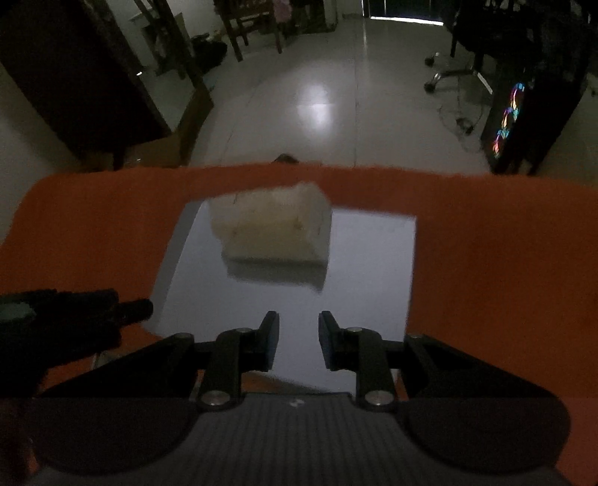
Question: Tell me how far into the scene the spot at (303, 74) sits, measured from the camera. Measure in inches.
Answer: 59.1 in or so.

Question: the spot at (501, 334) or the spot at (155, 335) nearer to camera
Answer: The spot at (501, 334) is nearer.

Question: I need to know: is the spot at (520, 245) nearer the camera than the spot at (465, 94) is?
Answer: yep

